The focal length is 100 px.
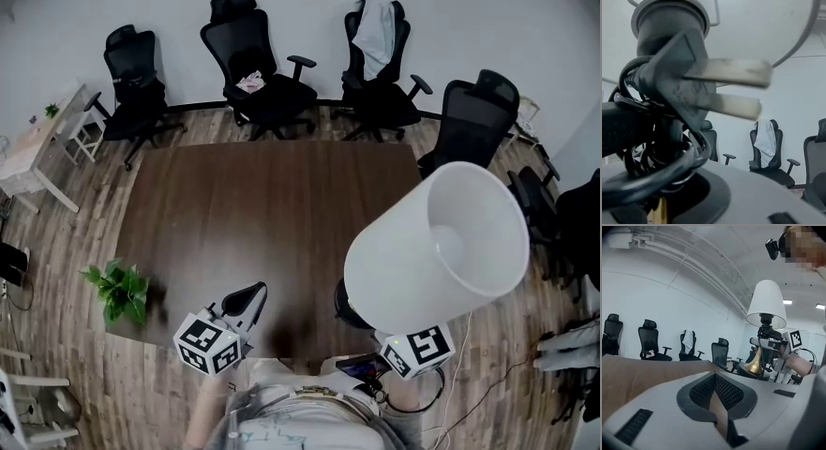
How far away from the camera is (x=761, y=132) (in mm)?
1595

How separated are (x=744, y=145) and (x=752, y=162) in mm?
414

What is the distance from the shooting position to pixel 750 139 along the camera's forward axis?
1746 millimetres

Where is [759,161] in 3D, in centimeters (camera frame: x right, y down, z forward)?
(68.2, 69.3, 150.6)

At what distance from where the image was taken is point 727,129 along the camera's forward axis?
1872 mm

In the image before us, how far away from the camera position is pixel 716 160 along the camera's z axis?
1755 mm

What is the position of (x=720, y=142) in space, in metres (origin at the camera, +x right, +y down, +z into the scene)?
(0.121, 0.525, 1.879)

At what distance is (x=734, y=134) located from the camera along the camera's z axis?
1831 millimetres

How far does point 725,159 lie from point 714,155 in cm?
20.6

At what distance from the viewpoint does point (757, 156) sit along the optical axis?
4.998ft

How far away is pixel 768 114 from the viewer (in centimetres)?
171.3

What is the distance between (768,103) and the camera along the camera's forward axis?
1.728 metres

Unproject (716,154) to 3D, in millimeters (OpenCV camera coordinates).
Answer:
(73, 717, 1783)

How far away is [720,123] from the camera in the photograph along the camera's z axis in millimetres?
1919
